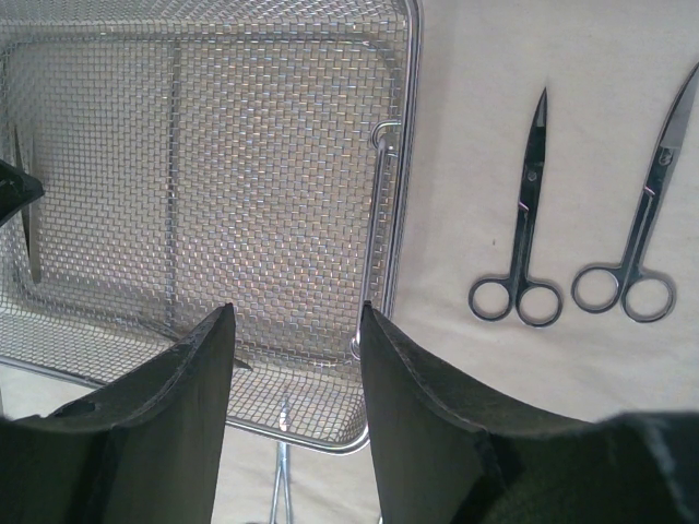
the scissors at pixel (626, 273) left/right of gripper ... right
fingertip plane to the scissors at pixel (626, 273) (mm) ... 78
